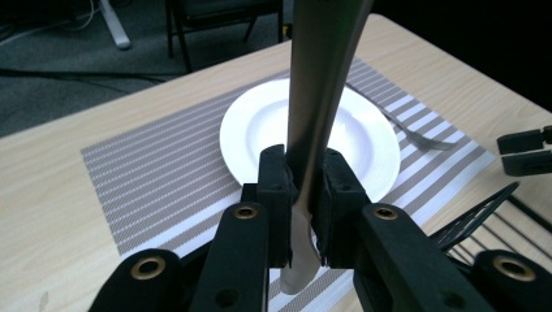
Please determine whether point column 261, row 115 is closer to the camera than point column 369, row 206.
no
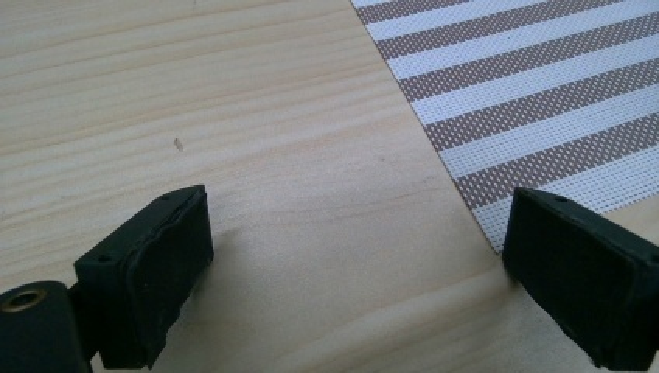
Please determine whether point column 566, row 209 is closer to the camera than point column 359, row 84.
yes
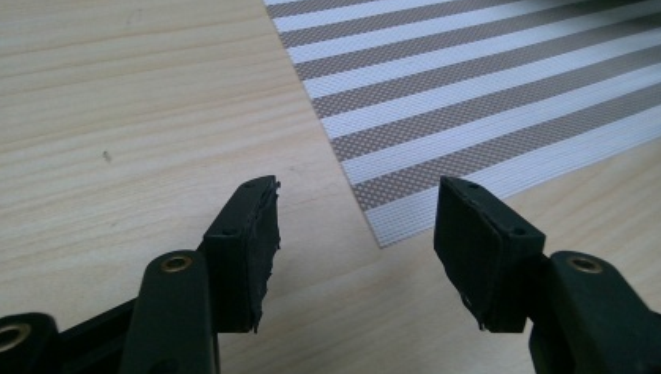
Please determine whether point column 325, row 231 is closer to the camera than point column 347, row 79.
yes
